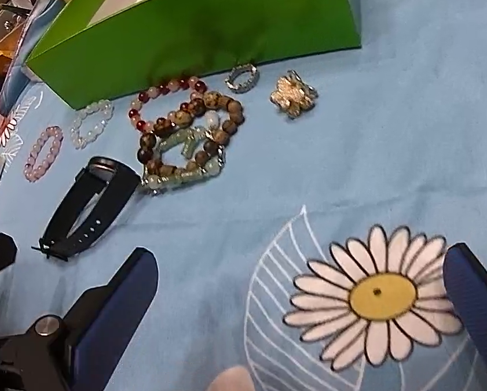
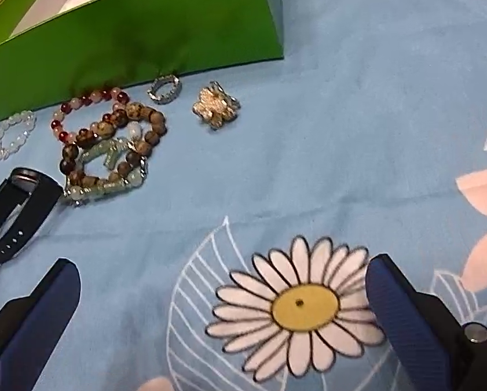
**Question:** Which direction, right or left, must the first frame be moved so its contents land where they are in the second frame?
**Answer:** left

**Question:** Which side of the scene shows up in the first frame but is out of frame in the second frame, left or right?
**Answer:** left

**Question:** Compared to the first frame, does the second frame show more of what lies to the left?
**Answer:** no

